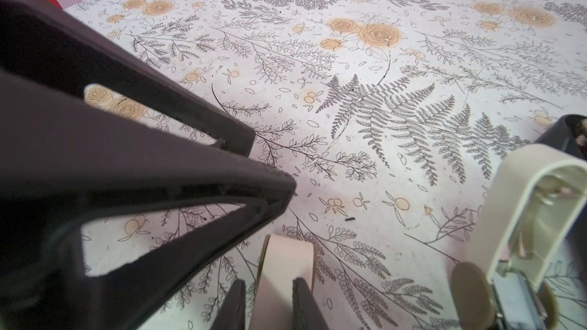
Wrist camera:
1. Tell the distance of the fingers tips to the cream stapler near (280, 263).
1.2 cm.
